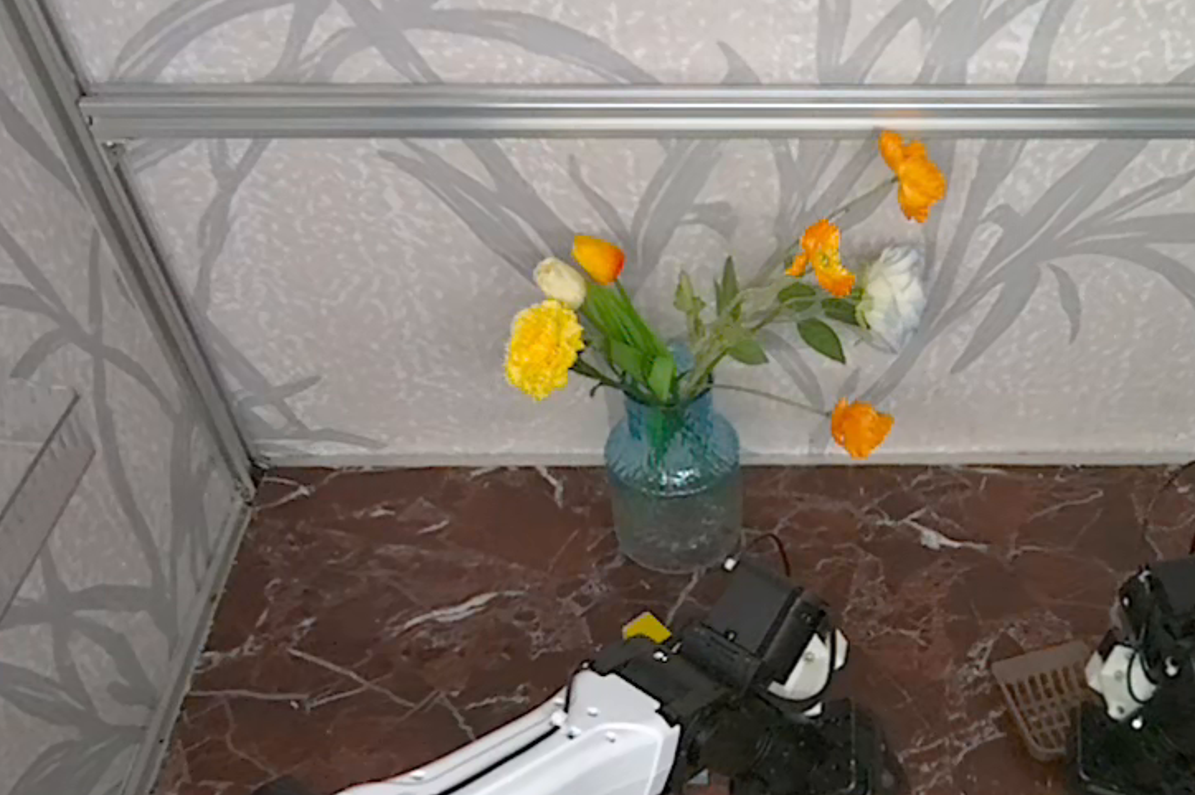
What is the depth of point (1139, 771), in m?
0.85
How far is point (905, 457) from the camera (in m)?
1.25
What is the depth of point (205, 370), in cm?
115.3
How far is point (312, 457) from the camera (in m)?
1.26
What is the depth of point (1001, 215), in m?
1.07
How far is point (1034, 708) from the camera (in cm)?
105.1
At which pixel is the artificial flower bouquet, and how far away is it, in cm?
(575, 327), 92.2 cm
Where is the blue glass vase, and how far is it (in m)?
(674, 465), 1.070 m
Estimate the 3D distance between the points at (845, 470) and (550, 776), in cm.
72.7
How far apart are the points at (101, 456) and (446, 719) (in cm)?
36.9
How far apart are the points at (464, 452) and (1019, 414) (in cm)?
57.7
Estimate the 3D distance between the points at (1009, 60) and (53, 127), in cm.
75.0
